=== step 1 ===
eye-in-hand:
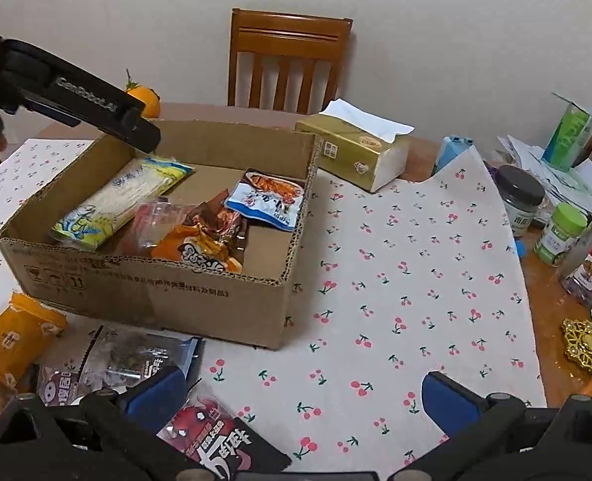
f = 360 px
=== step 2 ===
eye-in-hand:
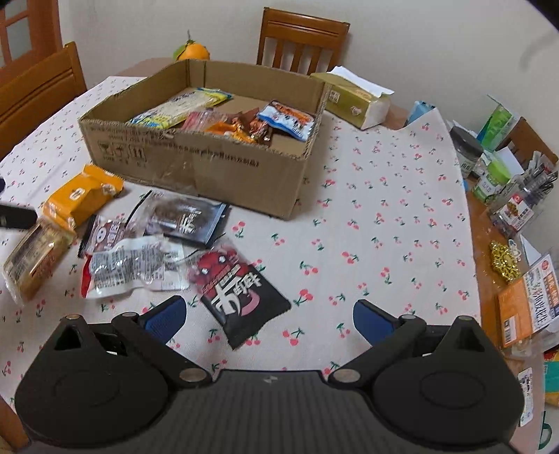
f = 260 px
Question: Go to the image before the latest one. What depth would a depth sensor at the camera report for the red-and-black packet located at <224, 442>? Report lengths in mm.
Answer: Looks like 203 mm.

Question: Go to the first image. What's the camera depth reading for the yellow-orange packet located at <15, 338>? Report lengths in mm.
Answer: Around 220 mm.

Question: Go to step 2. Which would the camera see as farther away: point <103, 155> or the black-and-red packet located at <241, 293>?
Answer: Point <103, 155>, it's more distant.

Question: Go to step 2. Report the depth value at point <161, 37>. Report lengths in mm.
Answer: Looks like 1032 mm.

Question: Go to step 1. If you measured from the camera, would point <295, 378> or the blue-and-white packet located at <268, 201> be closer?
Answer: Point <295, 378> is the nearer one.

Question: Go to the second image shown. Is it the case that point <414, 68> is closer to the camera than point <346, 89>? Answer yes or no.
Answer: no

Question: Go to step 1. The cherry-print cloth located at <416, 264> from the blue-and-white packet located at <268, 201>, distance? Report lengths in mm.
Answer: Estimated: 165 mm.

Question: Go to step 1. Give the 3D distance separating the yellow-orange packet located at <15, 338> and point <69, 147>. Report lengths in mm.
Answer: Around 398 mm, point to point.

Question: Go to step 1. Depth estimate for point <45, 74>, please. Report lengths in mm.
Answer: 122 mm or so.

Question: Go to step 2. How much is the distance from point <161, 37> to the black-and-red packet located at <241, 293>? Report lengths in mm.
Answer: About 1559 mm apart.

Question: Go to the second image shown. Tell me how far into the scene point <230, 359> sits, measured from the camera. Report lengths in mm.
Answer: I'd estimate 176 mm.

